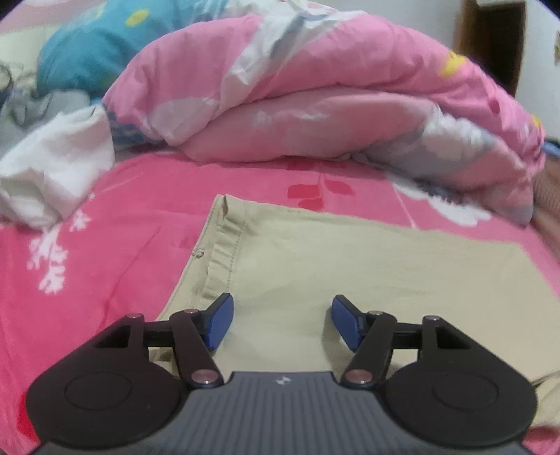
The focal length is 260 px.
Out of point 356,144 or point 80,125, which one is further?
point 356,144

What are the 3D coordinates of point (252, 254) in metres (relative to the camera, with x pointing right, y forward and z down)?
(-0.021, 0.191, 0.012)

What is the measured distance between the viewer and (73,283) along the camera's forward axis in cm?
15.8

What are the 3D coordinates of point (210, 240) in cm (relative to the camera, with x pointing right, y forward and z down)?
(-5.5, 19.5, 0.1)

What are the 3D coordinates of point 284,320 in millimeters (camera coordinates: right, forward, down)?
(2, 152, 49)

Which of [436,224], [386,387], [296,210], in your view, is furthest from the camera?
[436,224]

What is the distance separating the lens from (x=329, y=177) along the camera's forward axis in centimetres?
39.7

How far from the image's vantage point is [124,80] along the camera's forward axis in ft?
0.990

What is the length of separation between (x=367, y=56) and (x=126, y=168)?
396 mm

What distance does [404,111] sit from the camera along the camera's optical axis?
0.347 m

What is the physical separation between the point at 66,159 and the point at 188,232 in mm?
224

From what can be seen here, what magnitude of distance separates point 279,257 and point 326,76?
28.8 cm

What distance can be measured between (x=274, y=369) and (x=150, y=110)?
39.8 centimetres

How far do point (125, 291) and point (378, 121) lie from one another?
1.324 ft

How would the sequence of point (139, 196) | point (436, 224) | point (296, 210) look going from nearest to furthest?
point (296, 210) → point (139, 196) → point (436, 224)

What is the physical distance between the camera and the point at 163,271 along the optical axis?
0.188 m

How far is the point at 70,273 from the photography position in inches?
6.47

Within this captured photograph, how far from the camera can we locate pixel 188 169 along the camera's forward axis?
1.151 feet

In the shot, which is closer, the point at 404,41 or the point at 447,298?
the point at 447,298

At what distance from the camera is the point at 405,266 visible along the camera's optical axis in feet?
0.679

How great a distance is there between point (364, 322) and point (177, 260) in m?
0.155

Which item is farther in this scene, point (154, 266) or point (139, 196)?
point (139, 196)

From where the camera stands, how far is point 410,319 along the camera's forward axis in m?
0.162
